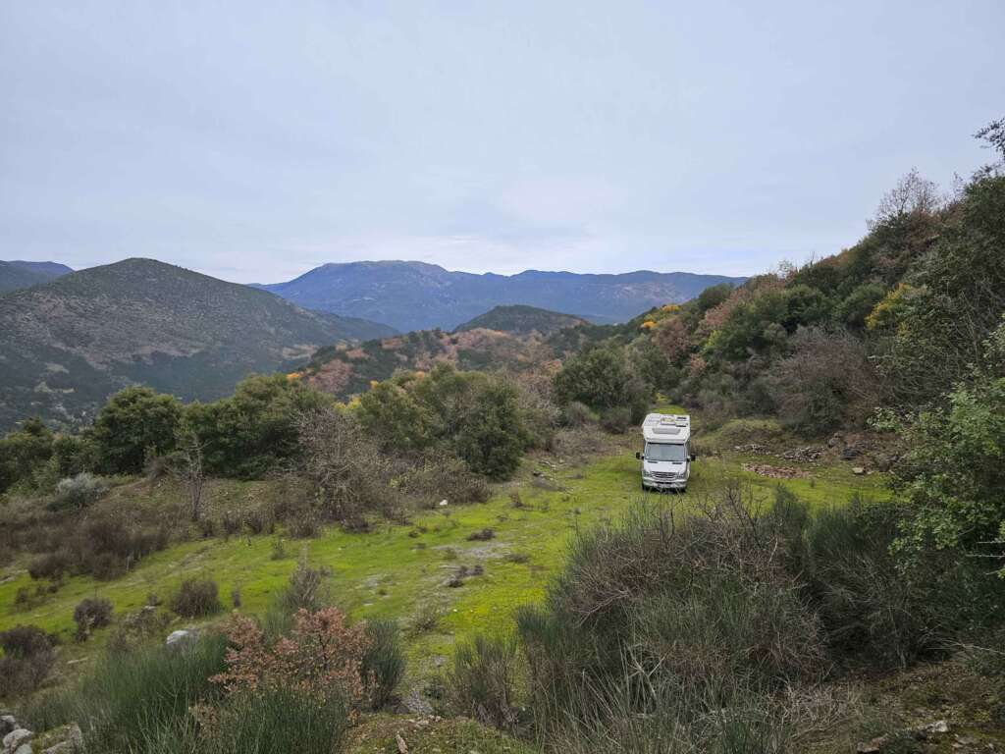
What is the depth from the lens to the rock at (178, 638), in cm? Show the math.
Edge pixels: (165, 641), (195, 634)
True size parallel to the image plane ≈ 34.8 cm
Apparent size = √((195 - 165)² + (641 - 634)²) = 31 px
Focal length ≈ 500 px
Distance = focal length · true size / apparent size = 500 · 34.8 / 31 = 561.3 cm
